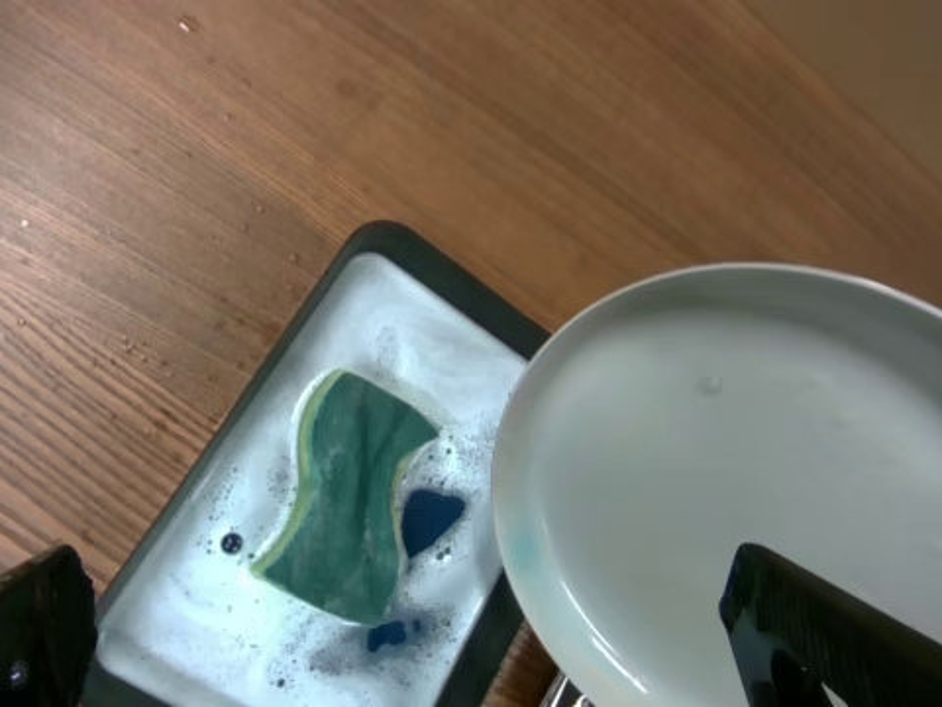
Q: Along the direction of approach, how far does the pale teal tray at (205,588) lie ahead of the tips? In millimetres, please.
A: 162
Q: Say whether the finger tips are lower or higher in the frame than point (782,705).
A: higher
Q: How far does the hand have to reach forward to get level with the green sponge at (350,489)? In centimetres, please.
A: 18.9
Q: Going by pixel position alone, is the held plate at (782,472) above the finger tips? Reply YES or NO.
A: YES
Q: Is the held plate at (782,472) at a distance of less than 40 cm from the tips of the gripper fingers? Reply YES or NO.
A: YES
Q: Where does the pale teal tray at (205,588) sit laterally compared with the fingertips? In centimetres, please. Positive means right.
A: -10.2
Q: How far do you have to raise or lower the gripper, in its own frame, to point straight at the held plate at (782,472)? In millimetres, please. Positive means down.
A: 56
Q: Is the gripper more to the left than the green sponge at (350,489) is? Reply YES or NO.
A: NO
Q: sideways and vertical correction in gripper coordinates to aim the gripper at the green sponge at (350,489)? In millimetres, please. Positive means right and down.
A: (-29, 131)
